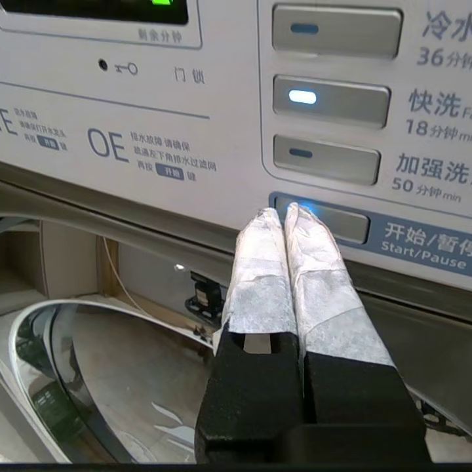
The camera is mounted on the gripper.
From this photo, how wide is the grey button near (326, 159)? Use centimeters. 1.0 cm
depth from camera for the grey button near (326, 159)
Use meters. 0.122 m
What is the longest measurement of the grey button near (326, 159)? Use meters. 0.031 m
